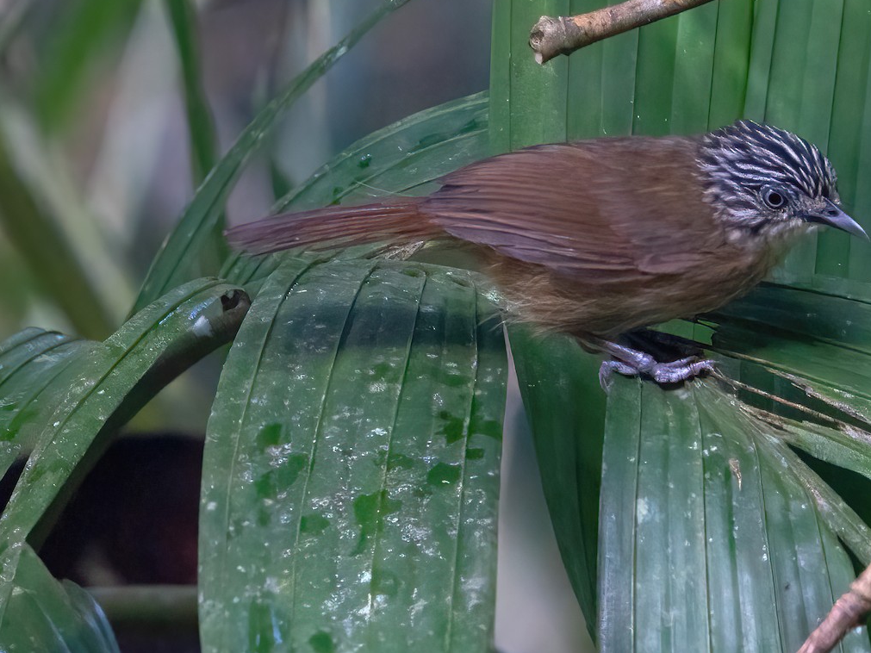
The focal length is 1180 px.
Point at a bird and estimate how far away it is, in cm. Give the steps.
Pixel: (605, 233)
Opposite edges: (233, 244), (853, 223)
Size in the image = sqrt((853 - 233)**2 + (244 - 223)**2) = 620 px
Physical size ~ 13.7 cm
Depth = focal length * physical size / size in the image = 1180 * 13.7 / 620 = 26.1 cm
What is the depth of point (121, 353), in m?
0.228
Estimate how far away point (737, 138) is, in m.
0.266
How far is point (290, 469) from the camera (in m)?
0.204
